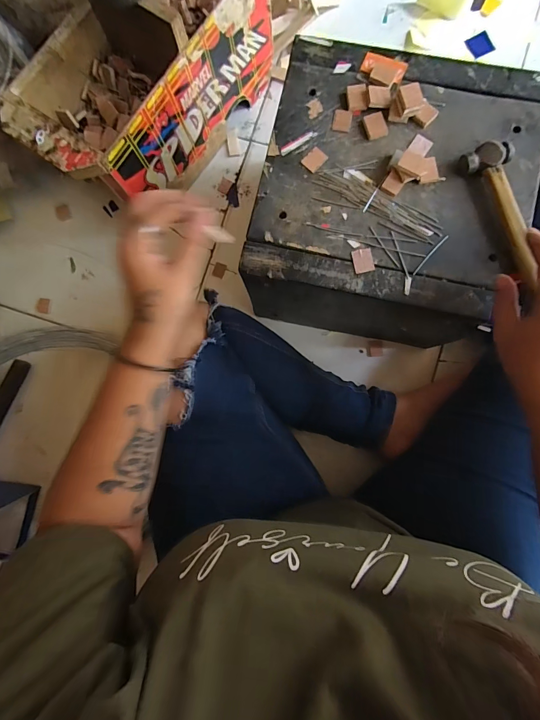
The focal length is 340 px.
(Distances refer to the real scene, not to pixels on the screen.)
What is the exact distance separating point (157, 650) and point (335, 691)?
87 mm

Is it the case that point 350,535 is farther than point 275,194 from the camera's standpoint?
No

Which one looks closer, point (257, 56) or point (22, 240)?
point (257, 56)

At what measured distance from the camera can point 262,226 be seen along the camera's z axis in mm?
352

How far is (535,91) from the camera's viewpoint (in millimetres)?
347

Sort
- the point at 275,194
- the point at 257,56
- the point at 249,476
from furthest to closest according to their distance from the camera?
the point at 257,56
the point at 249,476
the point at 275,194

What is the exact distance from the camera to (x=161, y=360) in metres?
0.305

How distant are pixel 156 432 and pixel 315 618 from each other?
0.207 meters

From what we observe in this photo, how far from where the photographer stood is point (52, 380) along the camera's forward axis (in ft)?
1.884

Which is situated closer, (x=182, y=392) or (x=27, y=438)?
(x=182, y=392)

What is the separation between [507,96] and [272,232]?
281 mm

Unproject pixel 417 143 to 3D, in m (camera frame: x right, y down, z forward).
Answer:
(0.154, -0.226, 0.352)

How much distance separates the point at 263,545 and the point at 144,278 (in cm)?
21.9

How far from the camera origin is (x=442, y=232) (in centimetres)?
34.2

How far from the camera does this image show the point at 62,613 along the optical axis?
0.197 m

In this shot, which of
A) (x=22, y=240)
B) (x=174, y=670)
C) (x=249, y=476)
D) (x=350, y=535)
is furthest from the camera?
(x=22, y=240)

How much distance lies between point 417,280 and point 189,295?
0.225m

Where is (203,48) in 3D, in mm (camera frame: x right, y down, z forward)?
(-85, -398, 432)

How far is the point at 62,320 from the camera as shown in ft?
1.935

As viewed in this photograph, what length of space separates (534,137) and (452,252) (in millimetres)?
146

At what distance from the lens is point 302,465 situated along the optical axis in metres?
0.442

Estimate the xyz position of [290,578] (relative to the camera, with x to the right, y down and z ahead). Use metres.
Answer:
(0.012, 0.132, 0.203)

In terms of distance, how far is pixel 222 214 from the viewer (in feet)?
1.871
